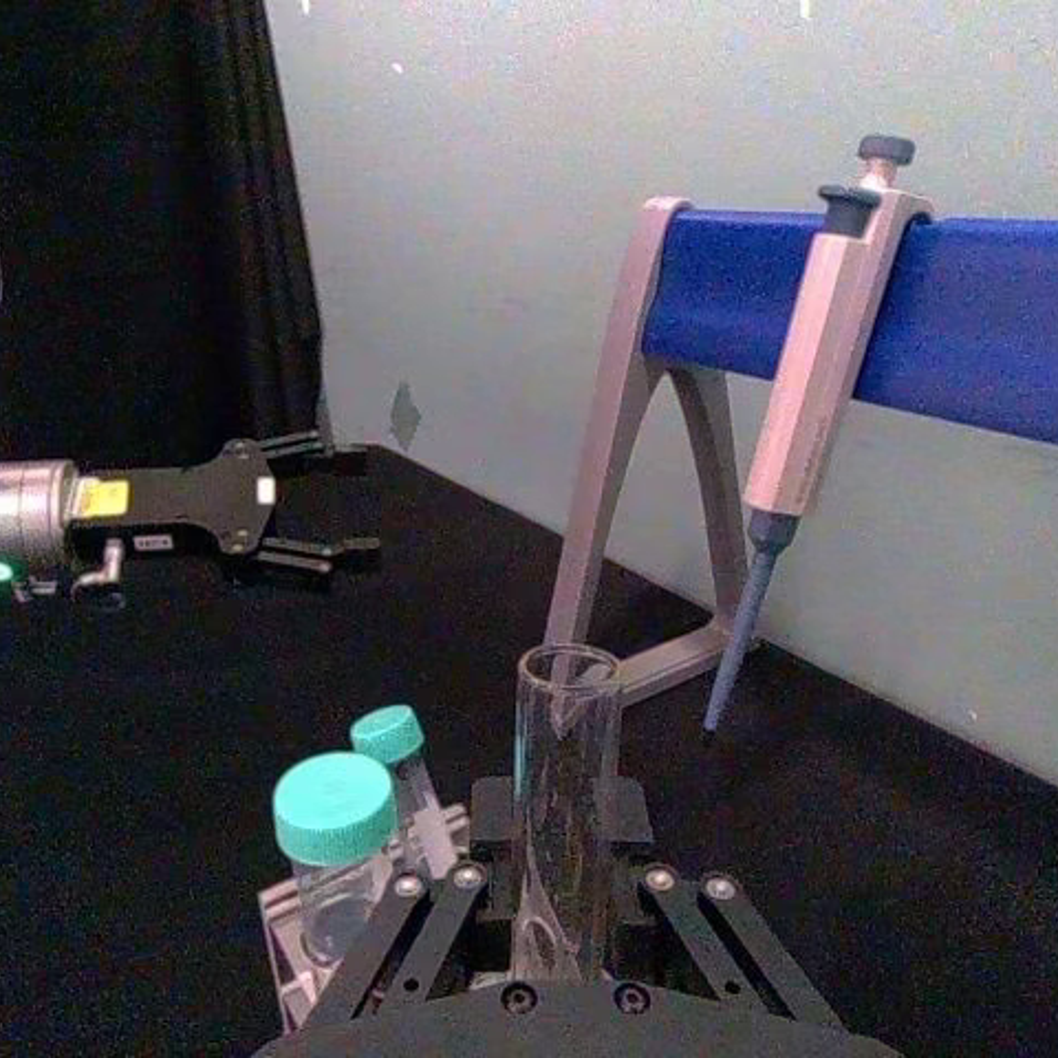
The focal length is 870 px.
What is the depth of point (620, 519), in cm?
66.9
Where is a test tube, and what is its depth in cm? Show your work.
Location: (569, 920)
Edge pixels: (515, 811), (610, 814)
Span in the image = √((610 − 515)² + (814 − 811)²) = 95 px
Actual span ≈ 1.5 cm
Depth = focal length × actual span ÷ span in the image = 870 × 1.5 ÷ 95 = 13.7 cm
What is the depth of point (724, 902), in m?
0.132
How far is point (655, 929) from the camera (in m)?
0.133
